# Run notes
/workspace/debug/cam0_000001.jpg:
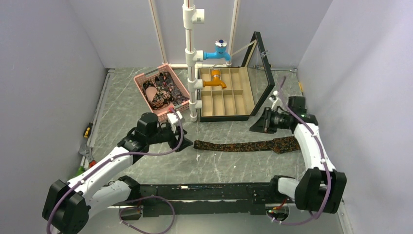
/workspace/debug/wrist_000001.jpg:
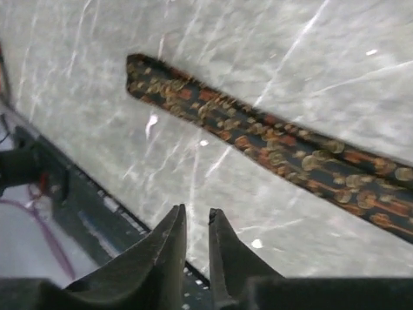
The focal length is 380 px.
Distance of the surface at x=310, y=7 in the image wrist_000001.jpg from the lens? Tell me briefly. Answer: Depth: 27.0 cm.
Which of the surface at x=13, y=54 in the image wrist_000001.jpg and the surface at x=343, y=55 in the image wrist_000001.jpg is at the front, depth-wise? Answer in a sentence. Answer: Pretty sure it's the surface at x=343, y=55 in the image wrist_000001.jpg.
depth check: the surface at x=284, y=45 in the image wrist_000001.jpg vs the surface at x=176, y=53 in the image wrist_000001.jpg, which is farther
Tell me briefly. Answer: The surface at x=176, y=53 in the image wrist_000001.jpg.
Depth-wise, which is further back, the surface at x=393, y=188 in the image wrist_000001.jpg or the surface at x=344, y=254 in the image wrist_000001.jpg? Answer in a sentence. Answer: I think the surface at x=344, y=254 in the image wrist_000001.jpg.
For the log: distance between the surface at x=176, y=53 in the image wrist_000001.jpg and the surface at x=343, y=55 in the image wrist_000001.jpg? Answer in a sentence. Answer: I'd say 17.3 cm.
